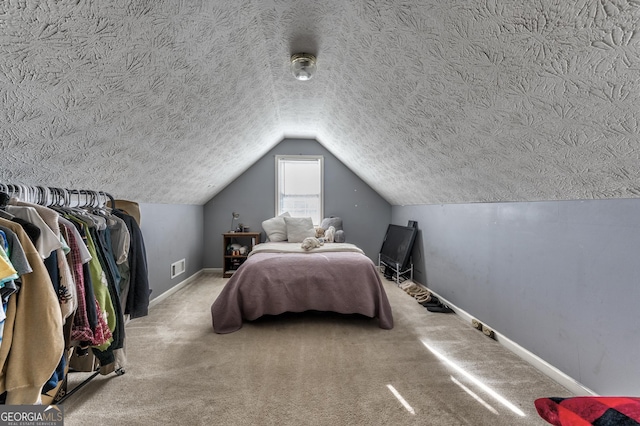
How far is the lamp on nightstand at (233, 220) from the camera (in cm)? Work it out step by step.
Opposite edges: (235, 212), (233, 231)
Actual size: about 33.4 cm
Apparent size = sqrt((235 - 233)^2 + (231 - 212)^2) = 19 px
Focal length: about 280 px
Distance = focal length * actual size / apparent size = 280 * 33.4 / 19 = 492.2 cm
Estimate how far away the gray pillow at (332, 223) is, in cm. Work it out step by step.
Opposite edges: (320, 223), (342, 223)
Actual size: about 36.1 cm
Apparent size = 342 - 320 = 22 px
Distance = focal length * actual size / apparent size = 280 * 36.1 / 22 = 459.5 cm
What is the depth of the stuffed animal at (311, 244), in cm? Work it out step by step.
Opposite edges: (300, 246), (324, 241)
Actual size: about 26.7 cm
Apparent size = sqrt((324 - 300)^2 + (246 - 241)^2) = 25 px
Distance = focal length * actual size / apparent size = 280 * 26.7 / 25 = 299.0 cm
